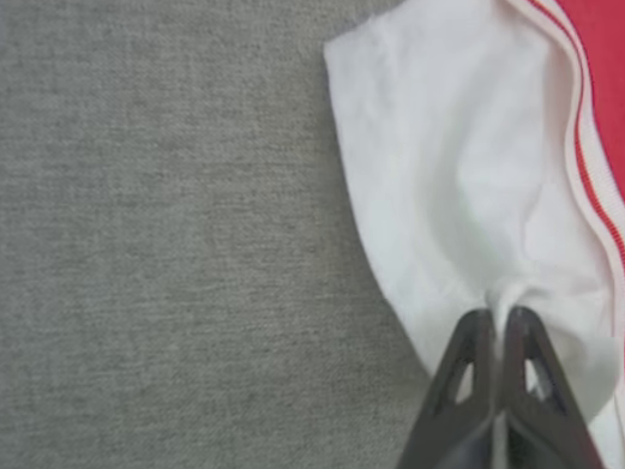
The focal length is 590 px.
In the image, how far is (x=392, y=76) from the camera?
0.154 meters

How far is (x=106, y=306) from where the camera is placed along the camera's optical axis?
148 millimetres

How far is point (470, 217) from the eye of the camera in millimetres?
135

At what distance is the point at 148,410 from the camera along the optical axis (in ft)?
0.477

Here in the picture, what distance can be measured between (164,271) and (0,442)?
0.049 metres

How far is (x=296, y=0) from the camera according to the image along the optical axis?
0.551ft

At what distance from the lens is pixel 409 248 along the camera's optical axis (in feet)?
0.474

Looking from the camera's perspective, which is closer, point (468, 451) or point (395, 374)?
point (468, 451)

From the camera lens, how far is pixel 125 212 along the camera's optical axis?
0.499 feet

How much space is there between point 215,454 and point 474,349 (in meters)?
0.082

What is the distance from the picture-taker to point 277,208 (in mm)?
156

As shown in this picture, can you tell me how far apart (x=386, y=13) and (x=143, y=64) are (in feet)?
0.201

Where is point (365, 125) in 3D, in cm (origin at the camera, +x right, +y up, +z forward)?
(1.4, 2.8, 15.3)

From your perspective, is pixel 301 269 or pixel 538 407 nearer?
pixel 538 407

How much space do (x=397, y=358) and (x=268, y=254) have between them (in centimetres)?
4.2

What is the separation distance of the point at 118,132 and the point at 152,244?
0.027 m

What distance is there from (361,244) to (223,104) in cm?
4.8

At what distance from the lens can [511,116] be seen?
0.486 feet

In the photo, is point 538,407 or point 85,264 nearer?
point 538,407

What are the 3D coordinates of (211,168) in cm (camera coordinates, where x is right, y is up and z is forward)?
(-2.3, 1.6, 15.6)

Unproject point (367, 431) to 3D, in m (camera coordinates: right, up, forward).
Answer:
(0.013, -0.051, 0.150)
